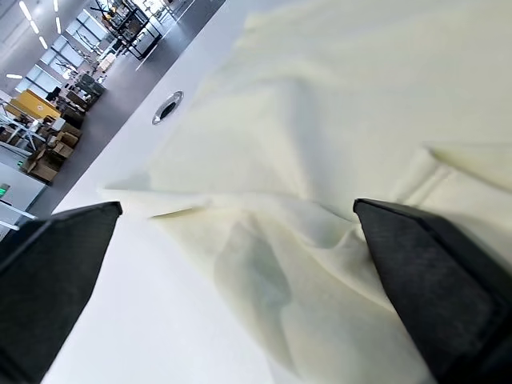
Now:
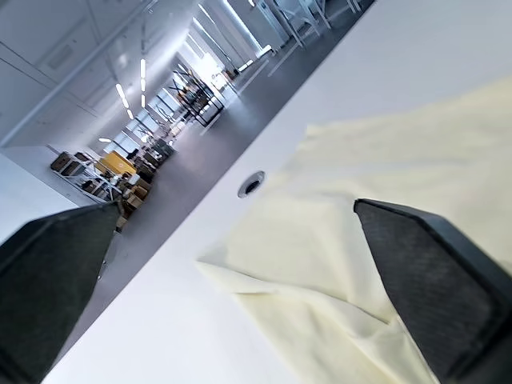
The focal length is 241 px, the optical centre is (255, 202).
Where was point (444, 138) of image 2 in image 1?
[378, 24]
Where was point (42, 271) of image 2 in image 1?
on the gripper
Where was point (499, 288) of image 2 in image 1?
on the gripper
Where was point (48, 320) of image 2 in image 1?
on the gripper
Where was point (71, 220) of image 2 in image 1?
on the gripper
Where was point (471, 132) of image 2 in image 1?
[406, 13]
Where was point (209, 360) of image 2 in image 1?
[115, 295]
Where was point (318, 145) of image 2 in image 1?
[251, 56]
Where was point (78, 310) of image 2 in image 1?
on the gripper
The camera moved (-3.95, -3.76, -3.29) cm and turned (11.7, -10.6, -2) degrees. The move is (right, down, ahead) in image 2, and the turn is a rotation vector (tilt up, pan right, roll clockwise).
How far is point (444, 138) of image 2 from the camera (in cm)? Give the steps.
Match in image 1: (378, 24)
Lens distortion: small
With the camera's turn undone = (378, 24) rotated by (-11.7, 10.6, 2) degrees = (426, 81)
Disparity in y = 81 − 138 = -57 px
Pixels from centre = 81 − 202 = -121 px
Depth = (focal length × move down − pixels from centre × move ahead) / disparity = (241 × (-3.76) − (-121) × (-3.29)) / (-57) = (-906.16 − 398.09) / (-57) = -1304.25 / (-57) = 22.9 cm
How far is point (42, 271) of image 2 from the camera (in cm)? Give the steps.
Match in image 1: it moves with the camera, so can't triangulate
Depth ≈ 5.9 cm
